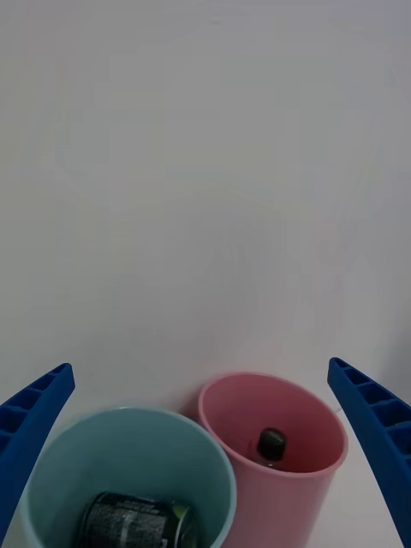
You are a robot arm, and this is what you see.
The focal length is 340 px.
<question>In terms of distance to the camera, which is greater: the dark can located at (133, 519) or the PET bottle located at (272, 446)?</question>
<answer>The PET bottle.</answer>
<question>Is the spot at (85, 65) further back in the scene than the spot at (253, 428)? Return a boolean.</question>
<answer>False</answer>
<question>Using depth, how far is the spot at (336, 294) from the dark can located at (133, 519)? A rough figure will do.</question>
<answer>44 centimetres.</answer>
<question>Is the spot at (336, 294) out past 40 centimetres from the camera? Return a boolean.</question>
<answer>True</answer>
